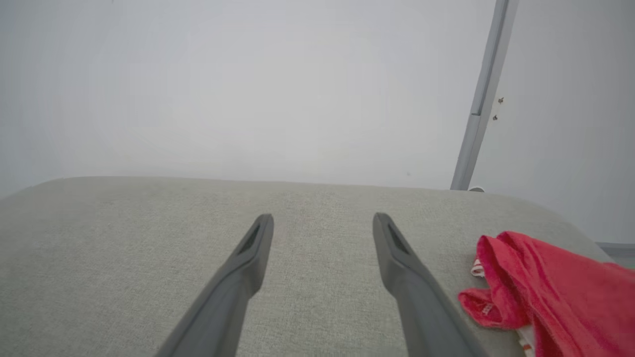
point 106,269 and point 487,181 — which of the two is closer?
point 106,269

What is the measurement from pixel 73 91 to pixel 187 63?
327 mm

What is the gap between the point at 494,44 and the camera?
449mm

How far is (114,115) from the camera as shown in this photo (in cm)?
59.5

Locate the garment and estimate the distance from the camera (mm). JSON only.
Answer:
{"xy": [550, 293], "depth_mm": 185}

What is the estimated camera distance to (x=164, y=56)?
1.708 ft

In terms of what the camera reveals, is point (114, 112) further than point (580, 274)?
Yes

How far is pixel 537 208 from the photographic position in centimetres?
35.7

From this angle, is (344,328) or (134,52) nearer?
(344,328)

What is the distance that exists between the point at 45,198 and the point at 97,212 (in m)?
0.204

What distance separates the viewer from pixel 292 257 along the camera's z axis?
0.886 feet

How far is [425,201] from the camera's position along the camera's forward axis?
1.202 ft

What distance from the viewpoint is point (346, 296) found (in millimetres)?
227

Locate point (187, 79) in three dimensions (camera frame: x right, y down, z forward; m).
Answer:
(-0.292, -0.223, 0.541)

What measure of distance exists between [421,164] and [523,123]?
0.723 feet

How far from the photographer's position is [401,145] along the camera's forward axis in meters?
0.570

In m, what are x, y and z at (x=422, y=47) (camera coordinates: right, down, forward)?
(0.205, -0.256, 0.470)

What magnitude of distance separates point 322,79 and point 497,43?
342mm
